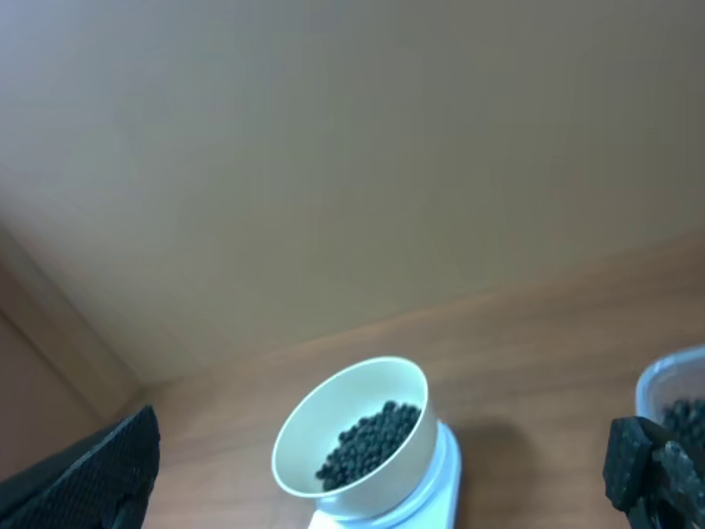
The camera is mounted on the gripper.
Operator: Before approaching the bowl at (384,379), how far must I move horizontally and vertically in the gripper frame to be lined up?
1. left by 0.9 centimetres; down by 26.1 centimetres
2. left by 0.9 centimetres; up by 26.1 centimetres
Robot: 1. left by 0.9 centimetres; down by 26.1 centimetres
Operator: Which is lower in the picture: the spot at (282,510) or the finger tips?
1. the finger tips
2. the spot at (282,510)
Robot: 2. the spot at (282,510)
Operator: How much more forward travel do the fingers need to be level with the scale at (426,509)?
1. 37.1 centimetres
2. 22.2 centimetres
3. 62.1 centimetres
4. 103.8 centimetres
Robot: 2. 22.2 centimetres
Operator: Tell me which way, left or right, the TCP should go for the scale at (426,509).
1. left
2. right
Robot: 2. right
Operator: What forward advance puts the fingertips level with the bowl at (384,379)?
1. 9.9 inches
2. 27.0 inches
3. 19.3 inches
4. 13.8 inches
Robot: 4. 13.8 inches
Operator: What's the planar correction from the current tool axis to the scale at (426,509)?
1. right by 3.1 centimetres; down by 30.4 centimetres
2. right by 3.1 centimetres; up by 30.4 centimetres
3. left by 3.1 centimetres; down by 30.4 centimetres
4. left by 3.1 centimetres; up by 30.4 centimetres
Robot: 1. right by 3.1 centimetres; down by 30.4 centimetres
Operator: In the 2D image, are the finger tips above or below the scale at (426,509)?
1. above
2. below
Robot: 1. above
